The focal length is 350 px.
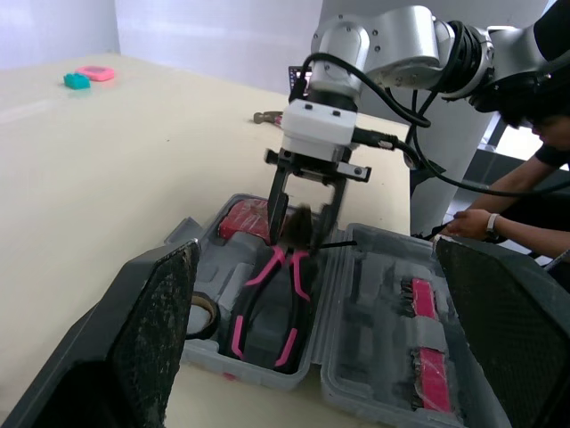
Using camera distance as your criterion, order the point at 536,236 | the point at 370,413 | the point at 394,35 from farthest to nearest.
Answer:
the point at 536,236 > the point at 394,35 > the point at 370,413

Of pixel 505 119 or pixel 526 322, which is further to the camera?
pixel 505 119

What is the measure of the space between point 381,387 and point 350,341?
3.5 centimetres

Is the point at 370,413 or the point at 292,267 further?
the point at 292,267

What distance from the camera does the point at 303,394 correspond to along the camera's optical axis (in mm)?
209

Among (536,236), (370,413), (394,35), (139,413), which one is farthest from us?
(536,236)

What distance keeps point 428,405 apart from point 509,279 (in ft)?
0.57

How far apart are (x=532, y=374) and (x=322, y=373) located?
6.41 inches

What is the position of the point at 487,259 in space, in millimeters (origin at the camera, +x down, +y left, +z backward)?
(10, -44, -77)

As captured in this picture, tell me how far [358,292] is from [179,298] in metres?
0.22

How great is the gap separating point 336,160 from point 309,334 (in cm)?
12.8

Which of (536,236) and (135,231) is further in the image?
(536,236)

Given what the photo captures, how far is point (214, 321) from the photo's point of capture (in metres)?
0.23

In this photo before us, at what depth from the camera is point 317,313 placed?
24.7 centimetres

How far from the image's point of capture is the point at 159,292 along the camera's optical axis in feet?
0.24

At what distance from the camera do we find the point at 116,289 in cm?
6.6

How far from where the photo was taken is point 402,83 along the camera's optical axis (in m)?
0.32

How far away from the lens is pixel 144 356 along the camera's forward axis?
6.4 cm

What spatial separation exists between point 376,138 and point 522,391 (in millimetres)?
219

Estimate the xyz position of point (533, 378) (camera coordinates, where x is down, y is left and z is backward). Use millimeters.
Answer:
(30, -45, -63)

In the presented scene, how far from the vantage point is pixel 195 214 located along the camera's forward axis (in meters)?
0.35

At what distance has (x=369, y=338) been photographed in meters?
0.24

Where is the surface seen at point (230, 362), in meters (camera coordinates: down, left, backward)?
(0.090, 0.035, -0.211)
